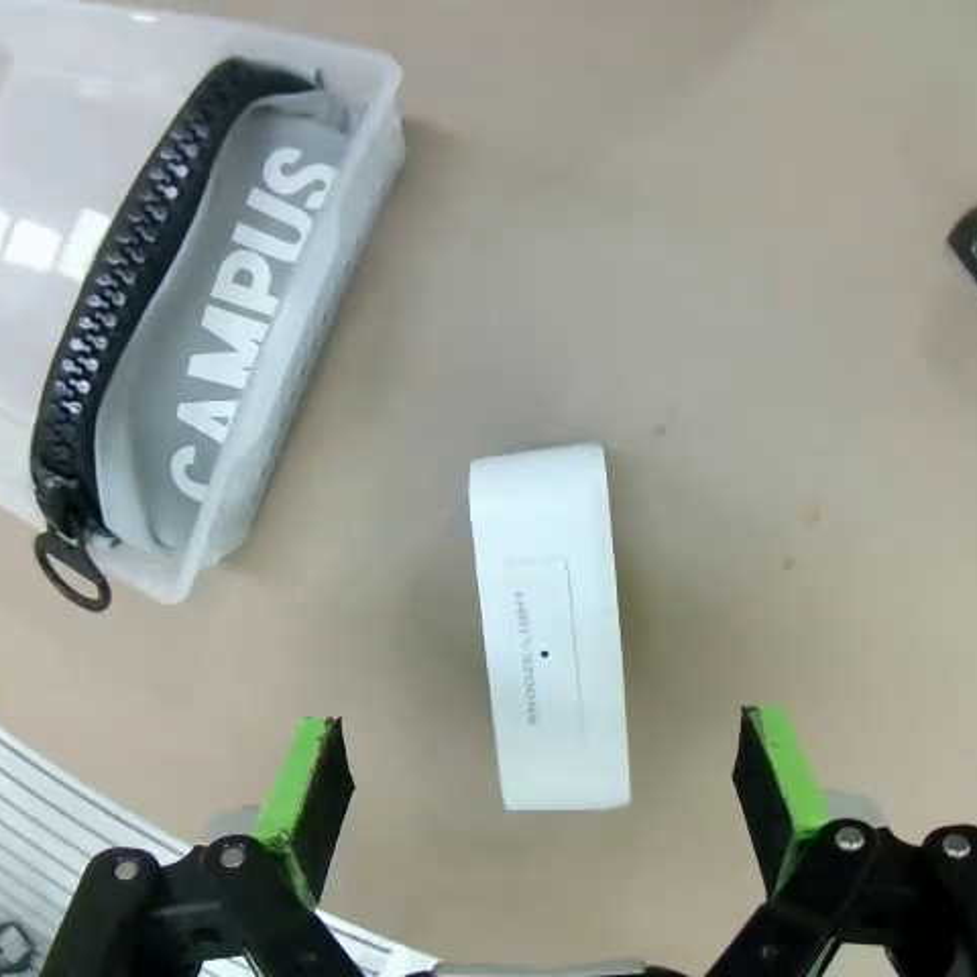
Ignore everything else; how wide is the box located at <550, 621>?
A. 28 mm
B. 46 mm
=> B
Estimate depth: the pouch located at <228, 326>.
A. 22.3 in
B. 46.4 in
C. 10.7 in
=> C
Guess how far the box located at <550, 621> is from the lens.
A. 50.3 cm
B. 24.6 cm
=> B
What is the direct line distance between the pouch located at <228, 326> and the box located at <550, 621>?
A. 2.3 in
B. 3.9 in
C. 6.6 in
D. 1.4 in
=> C
